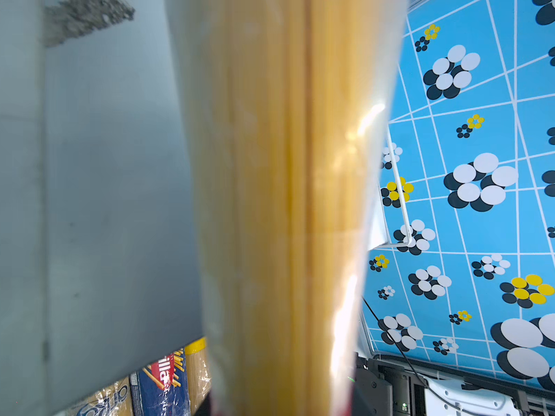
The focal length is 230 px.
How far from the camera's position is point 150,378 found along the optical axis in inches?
13.24

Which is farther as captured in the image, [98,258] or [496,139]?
[496,139]

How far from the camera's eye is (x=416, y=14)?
55.2 centimetres

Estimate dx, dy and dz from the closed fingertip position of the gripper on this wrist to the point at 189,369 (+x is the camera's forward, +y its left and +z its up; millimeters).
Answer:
(296, 141, -197)

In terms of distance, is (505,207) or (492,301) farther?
(492,301)

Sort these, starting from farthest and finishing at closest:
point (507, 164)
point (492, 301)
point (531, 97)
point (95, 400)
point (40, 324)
point (492, 301)
point (507, 164)
point (531, 97)
point (95, 400)
point (40, 324)

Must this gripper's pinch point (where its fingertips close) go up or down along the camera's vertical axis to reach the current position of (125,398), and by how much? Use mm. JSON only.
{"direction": "down", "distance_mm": 188}

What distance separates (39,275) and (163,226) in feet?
0.106

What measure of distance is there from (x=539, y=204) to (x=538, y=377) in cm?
45.3

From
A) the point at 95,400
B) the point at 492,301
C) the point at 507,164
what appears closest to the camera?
the point at 95,400

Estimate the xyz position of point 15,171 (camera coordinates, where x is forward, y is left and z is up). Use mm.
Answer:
(62, 69, 9)

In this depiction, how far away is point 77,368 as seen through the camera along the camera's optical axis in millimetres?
67

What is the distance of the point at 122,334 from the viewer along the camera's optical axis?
74 mm

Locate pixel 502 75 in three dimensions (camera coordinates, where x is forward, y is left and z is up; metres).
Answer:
(0.496, -0.507, 0.280)

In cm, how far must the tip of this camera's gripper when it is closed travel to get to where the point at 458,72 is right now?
71.7

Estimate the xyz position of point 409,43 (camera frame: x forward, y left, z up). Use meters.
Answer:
(0.578, -0.346, 0.404)

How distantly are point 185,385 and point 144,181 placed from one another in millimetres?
404

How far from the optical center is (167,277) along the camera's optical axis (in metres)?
0.085

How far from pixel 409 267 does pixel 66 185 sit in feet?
2.840

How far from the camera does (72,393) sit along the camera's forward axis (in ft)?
0.214

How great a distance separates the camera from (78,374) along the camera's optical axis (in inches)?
2.62

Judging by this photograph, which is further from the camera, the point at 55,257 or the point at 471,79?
the point at 471,79

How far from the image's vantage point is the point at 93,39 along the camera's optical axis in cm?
7.7

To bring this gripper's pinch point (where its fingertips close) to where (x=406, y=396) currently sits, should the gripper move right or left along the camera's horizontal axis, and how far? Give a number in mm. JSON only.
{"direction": "right", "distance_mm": 199}

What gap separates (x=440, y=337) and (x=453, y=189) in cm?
46.6

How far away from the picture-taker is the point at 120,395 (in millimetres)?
321

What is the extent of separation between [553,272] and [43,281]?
873 mm
